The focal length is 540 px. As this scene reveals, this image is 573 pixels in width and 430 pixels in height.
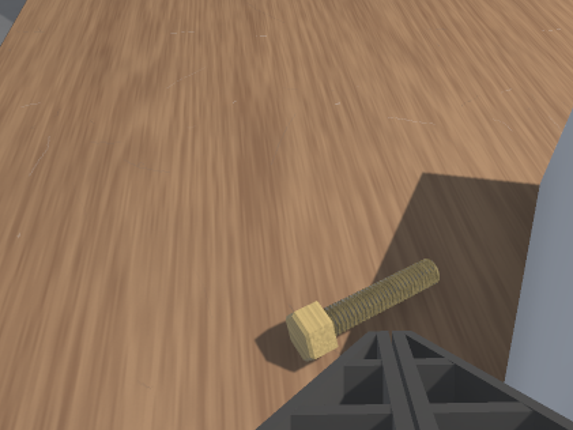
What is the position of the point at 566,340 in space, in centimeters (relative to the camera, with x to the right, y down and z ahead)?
(7.0, 3.2, 13.2)

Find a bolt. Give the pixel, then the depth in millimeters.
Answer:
(324, 324), 201 millimeters

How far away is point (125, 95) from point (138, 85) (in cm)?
1.4

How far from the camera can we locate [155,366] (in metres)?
0.21

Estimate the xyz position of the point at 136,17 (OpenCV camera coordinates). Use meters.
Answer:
(-0.112, -0.150, 0.415)

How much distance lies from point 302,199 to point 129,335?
0.339ft

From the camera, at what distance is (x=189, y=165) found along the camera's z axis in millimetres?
293

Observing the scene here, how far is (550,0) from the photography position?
0.47m

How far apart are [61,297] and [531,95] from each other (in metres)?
0.30

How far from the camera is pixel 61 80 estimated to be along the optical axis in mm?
348

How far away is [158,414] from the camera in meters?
0.20

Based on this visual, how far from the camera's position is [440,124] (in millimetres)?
325

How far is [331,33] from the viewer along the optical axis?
16.03 inches

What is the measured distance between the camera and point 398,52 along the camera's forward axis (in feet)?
1.28
